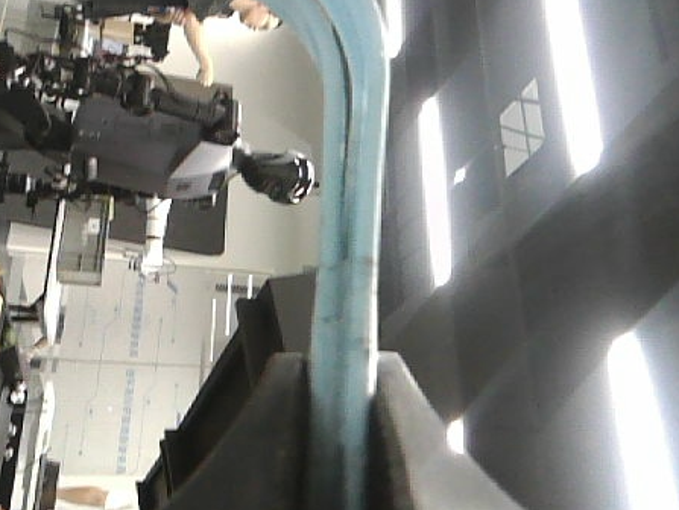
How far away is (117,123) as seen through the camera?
2.07 metres

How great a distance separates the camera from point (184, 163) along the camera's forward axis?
2.16 metres

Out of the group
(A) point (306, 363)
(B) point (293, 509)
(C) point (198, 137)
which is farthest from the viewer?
(C) point (198, 137)

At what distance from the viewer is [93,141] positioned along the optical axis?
2.12 metres

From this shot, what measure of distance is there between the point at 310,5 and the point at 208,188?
227.8 cm

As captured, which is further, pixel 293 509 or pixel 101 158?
pixel 101 158

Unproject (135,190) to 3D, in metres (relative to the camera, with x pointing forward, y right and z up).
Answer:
(2.247, -0.612, 0.194)

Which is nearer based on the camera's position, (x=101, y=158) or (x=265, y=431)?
(x=265, y=431)

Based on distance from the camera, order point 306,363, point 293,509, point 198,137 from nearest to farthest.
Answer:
point 293,509, point 306,363, point 198,137

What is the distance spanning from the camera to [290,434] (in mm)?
92

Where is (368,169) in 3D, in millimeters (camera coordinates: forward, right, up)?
(98, 4, 11)

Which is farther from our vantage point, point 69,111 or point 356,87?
point 69,111

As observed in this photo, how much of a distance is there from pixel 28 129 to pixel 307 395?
2.24 meters

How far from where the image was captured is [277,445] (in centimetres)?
8.9

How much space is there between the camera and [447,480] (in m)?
0.08

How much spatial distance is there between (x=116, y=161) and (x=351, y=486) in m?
2.19

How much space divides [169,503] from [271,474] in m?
0.01

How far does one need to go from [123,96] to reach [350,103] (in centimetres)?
200.7

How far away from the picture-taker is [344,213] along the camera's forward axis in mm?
99

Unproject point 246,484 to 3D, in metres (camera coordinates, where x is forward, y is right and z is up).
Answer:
(0.080, -0.010, -0.024)

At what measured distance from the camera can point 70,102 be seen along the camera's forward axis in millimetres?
2123

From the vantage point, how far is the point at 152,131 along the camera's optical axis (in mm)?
2096
